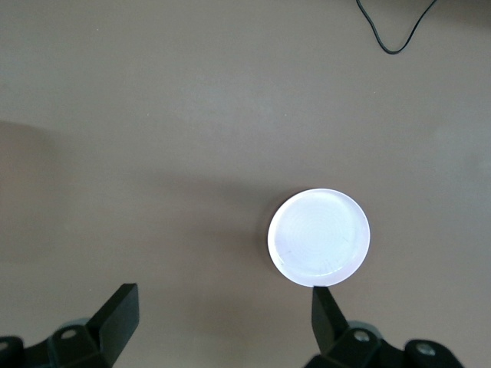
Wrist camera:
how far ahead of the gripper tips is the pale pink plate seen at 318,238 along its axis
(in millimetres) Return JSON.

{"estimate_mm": 378}

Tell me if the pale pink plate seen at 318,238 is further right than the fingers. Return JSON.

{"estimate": true}

